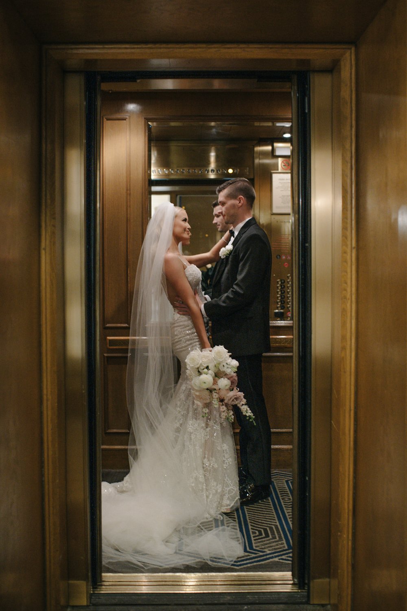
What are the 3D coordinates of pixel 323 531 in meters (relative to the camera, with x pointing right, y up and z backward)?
(0.53, -0.99, -2.16)

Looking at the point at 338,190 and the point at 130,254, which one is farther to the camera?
the point at 130,254

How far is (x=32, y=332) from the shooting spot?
1.90m

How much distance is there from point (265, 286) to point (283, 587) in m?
1.83

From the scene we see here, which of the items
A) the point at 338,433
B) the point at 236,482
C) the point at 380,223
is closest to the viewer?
the point at 380,223

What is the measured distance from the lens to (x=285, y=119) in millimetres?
3705

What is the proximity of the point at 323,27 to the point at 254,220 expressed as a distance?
1651mm

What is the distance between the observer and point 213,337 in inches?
135

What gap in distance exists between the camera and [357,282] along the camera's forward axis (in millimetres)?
1980

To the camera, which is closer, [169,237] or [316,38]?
[316,38]

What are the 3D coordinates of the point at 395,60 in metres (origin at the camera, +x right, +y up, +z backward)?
(0.63, 0.80, -1.62)

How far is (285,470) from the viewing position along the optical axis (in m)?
3.87

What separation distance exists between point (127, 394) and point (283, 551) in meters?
1.29

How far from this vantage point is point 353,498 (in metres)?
2.02

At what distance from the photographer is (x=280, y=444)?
390 cm

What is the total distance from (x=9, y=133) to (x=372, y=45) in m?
1.34

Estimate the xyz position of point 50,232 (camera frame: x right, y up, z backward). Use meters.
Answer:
(-0.62, 0.30, -2.00)

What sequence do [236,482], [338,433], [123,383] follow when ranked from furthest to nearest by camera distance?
[123,383], [236,482], [338,433]

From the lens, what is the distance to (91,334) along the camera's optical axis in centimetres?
222

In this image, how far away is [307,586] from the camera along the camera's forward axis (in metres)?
2.20

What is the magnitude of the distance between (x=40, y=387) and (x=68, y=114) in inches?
45.9

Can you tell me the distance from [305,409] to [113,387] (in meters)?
1.94

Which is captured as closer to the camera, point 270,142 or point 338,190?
point 338,190
